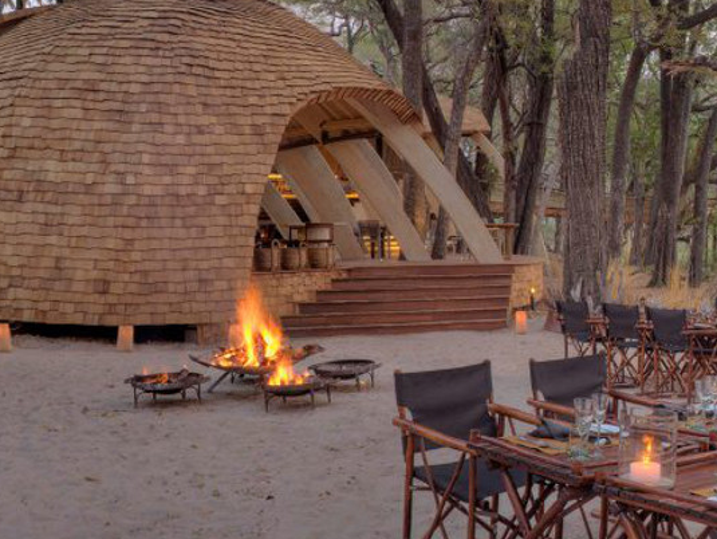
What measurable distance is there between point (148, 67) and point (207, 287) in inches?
127

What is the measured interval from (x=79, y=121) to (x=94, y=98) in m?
0.38

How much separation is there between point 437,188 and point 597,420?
38.6 feet

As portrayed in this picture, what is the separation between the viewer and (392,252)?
23.9 meters

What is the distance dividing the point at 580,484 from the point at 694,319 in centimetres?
697

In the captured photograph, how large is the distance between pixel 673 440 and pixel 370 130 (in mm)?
14040

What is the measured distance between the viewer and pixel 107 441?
7.29 meters

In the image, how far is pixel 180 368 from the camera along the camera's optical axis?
1044 centimetres

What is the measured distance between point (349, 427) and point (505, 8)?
12747 millimetres

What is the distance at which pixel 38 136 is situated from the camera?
40.1 ft

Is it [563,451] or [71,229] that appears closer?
[563,451]

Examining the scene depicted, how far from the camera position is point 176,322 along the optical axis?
1204 centimetres

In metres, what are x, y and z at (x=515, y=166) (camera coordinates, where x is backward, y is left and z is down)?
(-21.03, -3.71, -2.42)

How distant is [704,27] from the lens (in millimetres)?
22457

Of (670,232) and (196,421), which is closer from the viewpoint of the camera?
(196,421)

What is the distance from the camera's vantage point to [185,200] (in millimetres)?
12029

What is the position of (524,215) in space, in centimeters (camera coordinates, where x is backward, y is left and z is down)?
(-1914, -357, -117)

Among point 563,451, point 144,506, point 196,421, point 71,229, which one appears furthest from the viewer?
point 71,229

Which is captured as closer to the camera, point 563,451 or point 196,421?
point 563,451

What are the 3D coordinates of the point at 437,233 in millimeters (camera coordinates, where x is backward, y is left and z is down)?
(-18402, -1628, -735)

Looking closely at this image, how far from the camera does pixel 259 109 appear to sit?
12.7 meters

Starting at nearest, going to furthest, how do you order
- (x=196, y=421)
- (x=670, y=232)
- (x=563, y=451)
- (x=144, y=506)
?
(x=563, y=451)
(x=144, y=506)
(x=196, y=421)
(x=670, y=232)

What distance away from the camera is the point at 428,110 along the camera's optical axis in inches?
734
